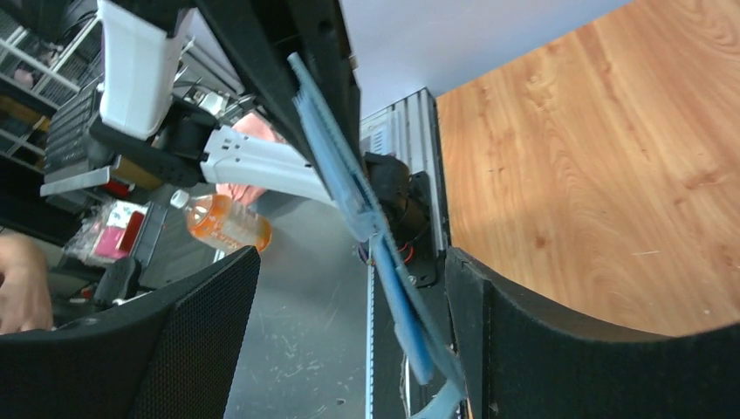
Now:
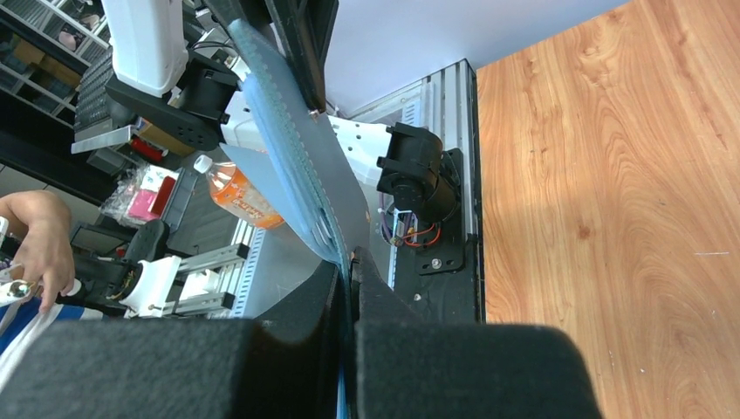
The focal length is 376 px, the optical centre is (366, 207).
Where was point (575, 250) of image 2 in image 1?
[534, 258]
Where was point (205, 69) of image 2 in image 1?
[184, 110]
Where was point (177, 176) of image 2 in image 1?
[146, 211]
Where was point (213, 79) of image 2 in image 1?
[191, 120]
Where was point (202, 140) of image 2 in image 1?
[183, 178]
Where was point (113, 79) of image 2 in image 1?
[98, 124]
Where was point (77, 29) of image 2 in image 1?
[34, 66]
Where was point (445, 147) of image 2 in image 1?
[412, 170]
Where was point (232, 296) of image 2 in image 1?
hidden
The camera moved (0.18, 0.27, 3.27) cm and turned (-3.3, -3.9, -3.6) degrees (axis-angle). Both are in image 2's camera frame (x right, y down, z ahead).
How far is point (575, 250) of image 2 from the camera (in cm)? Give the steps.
Match in image 1: (534, 258)
Lens distortion: small
With the camera's turn undone = (534, 258) rotated by (3.3, 3.9, 3.6) degrees = (561, 249)
Disparity in x = 561 - 575 = -14 px
Pixels from centre = 561 - 366 = 195 px
Depth = (focal length · move right - pixels from centre · move ahead) / disparity = (376 · 0.18 - 195 · 3.27) / (-14) = (67.68 - 637.65) / (-14) = -569.97 / (-14) = 40.7 cm
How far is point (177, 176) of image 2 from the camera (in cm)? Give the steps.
Match in image 1: (146, 211)
Lens distortion: small
With the camera's turn undone = (146, 211) rotated by (3.3, 3.9, 3.6) degrees = (180, 177)
Disparity in x = 180 - 177 = 3 px, too small to triangulate
Estimated depth ≈ 353.0 cm
